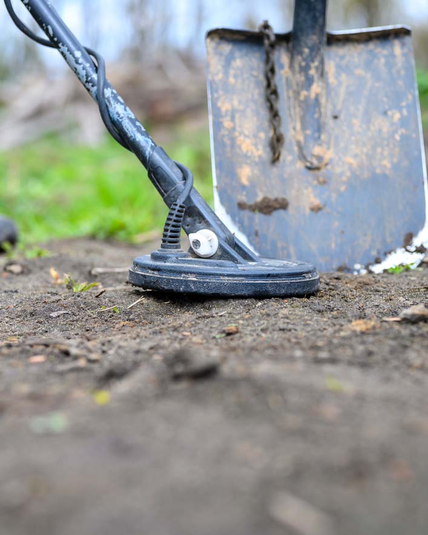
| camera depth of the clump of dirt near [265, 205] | 87.5 centimeters |
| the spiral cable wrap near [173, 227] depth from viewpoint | 73.1 centimeters |
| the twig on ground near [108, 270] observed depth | 94.1 centimeters |
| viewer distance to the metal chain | 88.9 centimeters |
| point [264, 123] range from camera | 89.6 centimeters |
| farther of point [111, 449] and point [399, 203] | point [399, 203] |
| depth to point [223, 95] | 89.5 centimeters |
